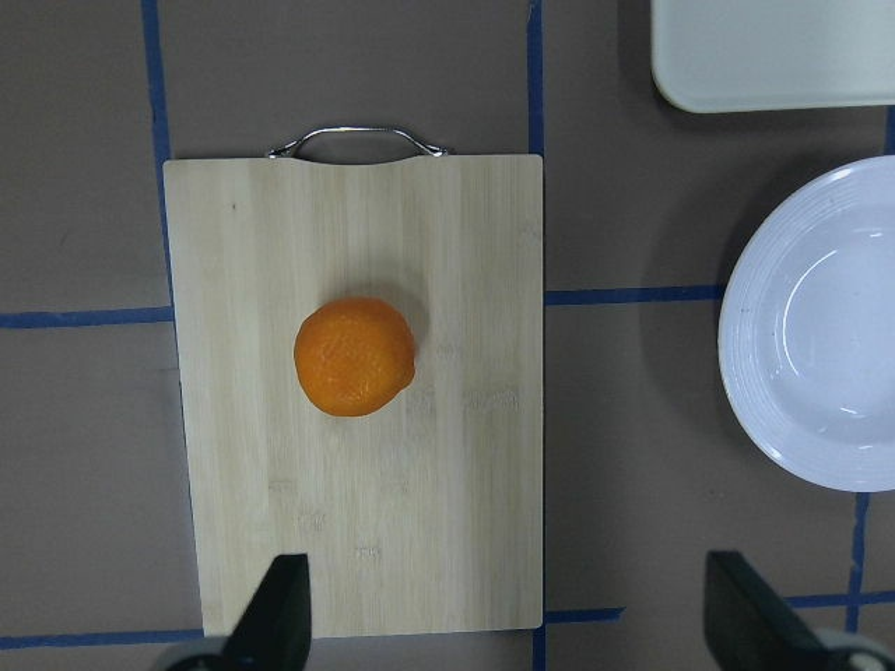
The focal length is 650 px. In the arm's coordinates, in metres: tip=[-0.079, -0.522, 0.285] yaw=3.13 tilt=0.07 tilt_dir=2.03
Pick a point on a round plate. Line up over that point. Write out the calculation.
Round plate: pixel (811, 320)
Spot straight below the gripper: (456, 353)
Offset right in the picture ≈ 0.246 m
Offset up in the picture ≈ 0.018 m
Picture right, in the arm's axes = (cos(yaw), sin(yaw)) = (cos(3.13), sin(3.13)) = (-1.000, 0.012)
Picture up, in the arm's axes = (-sin(yaw), cos(yaw)) = (-0.012, -1.000)
Move = offset right × picture right + offset up × picture up = 0.246 × (-1.000, 0.012) + 0.018 × (-0.012, -1.000) = (-0.246, -0.015) m
Target = tip + move = (-0.079, -0.522) + (-0.246, -0.015) = (-0.325, -0.537) m
Length of the move = √((-0.246)² + (-0.015)²) = 0.246 m
Already lined up (within 0.02 m)? 0.246 ≥ 0.02, so no
